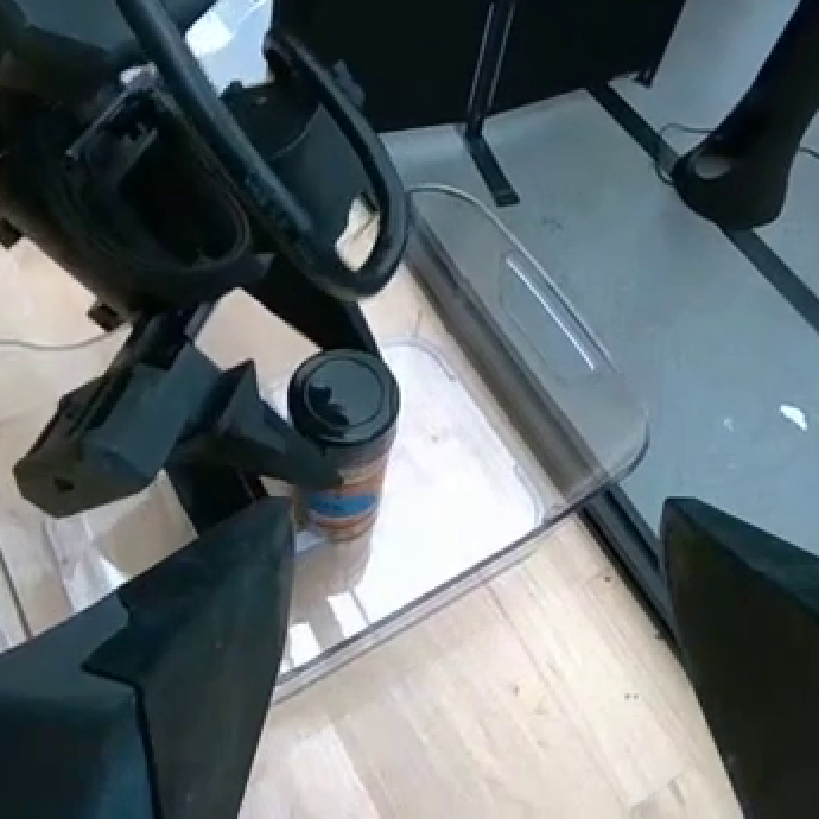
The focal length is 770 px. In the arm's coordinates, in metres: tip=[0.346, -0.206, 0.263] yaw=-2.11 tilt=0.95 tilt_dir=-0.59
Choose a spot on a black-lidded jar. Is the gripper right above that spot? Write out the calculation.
Black-lidded jar: at (347, 449)
Where the gripper would land: (386, 781)
Error right in the image ≈ -0.022 m
Error up in the image ≈ 0.101 m
Image right, in the arm's axes = (cos(yaw), sin(yaw)) = (cos(-2.11), sin(-2.11)) = (-0.513, -0.858)
Image up, in the arm's axes = (-sin(yaw), cos(yaw)) = (0.858, -0.513)
Move = error right × image right + error up × image up = -0.022 × (-0.513, -0.858) + 0.101 × (0.858, -0.513) = (0.098, -0.033) m
Target = tip + move = (0.346, -0.206) + (0.098, -0.033) = (0.444, -0.239) m
Length of the move = √(0.098² + (-0.033)²) = 0.103 m
Lined up (within 0.02 m)? 0.103 ≥ 0.02, so no
